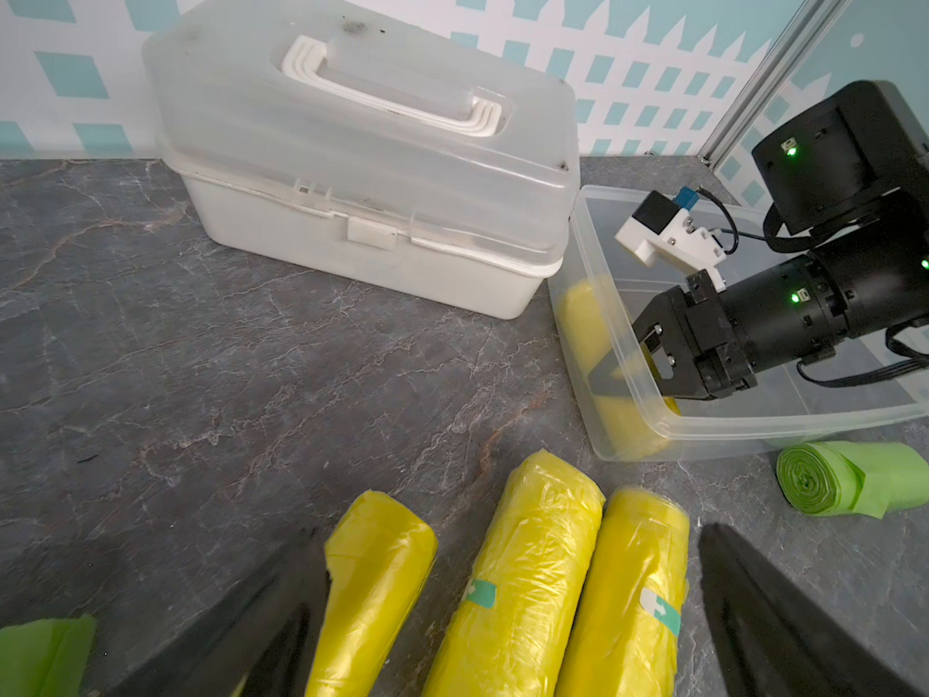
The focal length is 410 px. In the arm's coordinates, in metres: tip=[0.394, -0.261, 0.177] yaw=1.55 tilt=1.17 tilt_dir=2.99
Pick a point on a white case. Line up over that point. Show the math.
White case: pixel (361, 160)
Spot straight below the gripper: (418, 621)
Offset right in the picture ~ -0.076 m
Offset up in the picture ~ 0.202 m
Picture right, in the arm's axes = (cos(yaw), sin(yaw)) = (cos(1.55), sin(1.55)) = (0.021, 1.000)
Picture up, in the arm's axes = (-sin(yaw), cos(yaw)) = (-1.000, 0.021)
Move = offset right * picture right + offset up * picture up = -0.076 * (0.021, 1.000) + 0.202 * (-1.000, 0.021) = (-0.204, -0.072) m
Goal = tip + move = (0.394, -0.261) + (-0.204, -0.072) = (0.190, -0.333) m
Length of the move = sqrt((-0.204)**2 + (-0.072)**2) = 0.216 m
Lined up before the move (within 0.02 m)? 0.216 >= 0.02, so no
